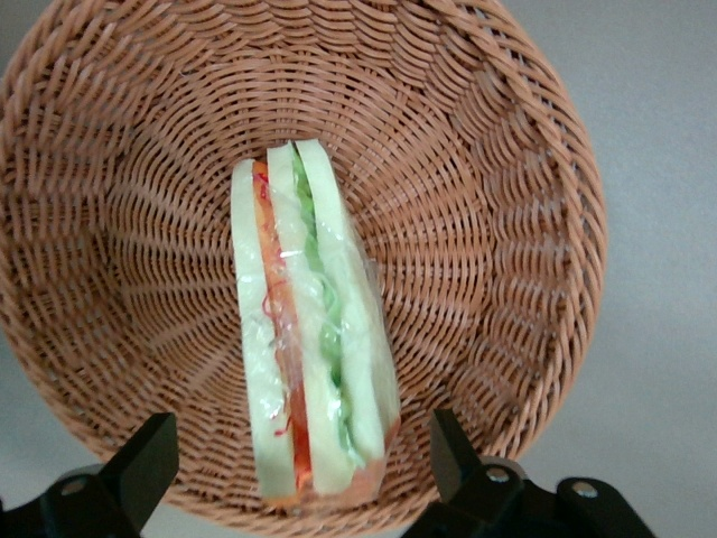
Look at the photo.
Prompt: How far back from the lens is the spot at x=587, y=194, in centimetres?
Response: It's 17.6cm away.

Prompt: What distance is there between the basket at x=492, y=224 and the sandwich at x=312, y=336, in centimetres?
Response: My estimate is 12.2cm.

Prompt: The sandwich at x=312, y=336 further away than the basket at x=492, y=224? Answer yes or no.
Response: no

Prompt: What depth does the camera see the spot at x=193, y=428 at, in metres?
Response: I'd estimate 0.260m.

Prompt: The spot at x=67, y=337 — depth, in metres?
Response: 0.236m or so.

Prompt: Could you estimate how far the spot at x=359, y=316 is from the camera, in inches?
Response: Depth: 6.3in.

